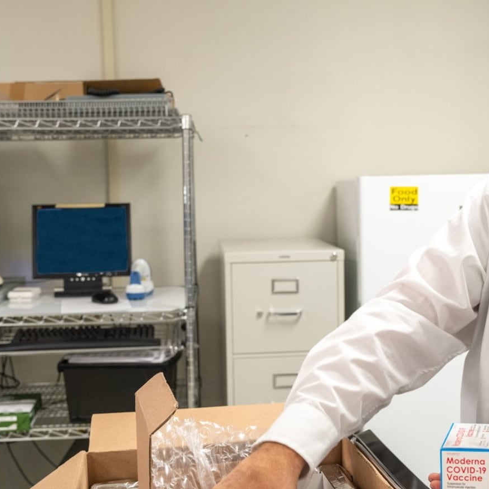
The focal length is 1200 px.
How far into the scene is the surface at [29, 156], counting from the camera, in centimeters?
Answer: 322.5cm
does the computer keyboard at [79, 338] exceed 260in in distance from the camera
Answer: no
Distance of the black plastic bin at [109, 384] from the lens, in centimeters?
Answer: 282.7cm
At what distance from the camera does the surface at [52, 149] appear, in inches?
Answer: 127.2in
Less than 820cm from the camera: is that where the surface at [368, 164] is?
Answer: yes
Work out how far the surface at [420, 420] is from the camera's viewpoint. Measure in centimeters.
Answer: 303.0cm
